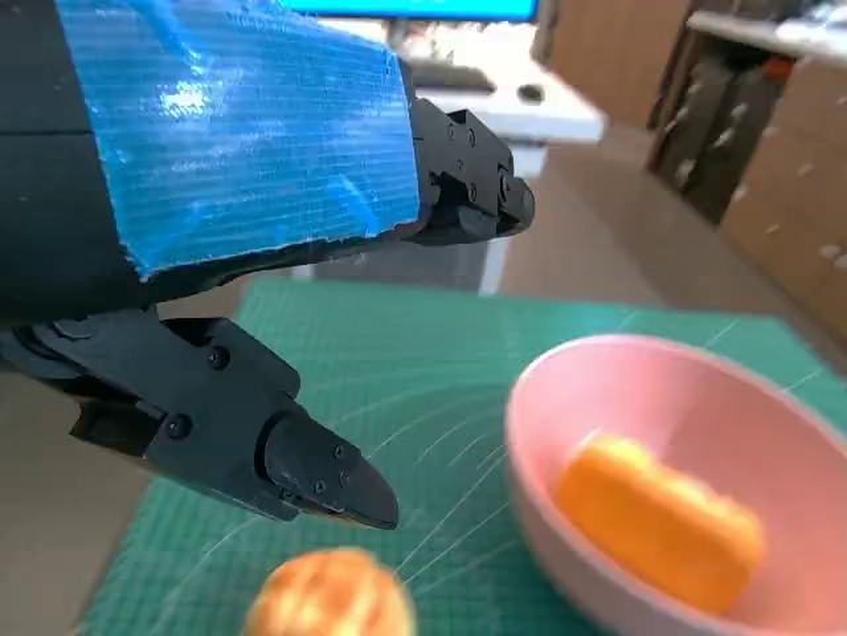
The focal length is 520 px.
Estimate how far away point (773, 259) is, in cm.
201.5
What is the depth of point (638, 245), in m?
2.206
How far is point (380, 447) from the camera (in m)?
0.374
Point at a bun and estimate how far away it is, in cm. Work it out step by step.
Position in the image: (328, 598)
Endpoints: (258, 591), (405, 591)
Span in the image = 405 - 258 = 147 px
Actual span ≈ 6.9 cm
Depth = focal length × actual span / span in the image = 520 × 6.9 / 147 = 24.4 cm
